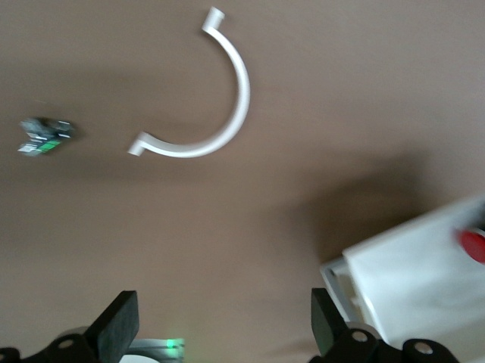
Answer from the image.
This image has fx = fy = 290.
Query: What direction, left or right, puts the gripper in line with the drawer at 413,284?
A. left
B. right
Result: B
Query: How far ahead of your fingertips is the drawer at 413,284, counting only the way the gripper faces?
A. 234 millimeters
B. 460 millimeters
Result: A
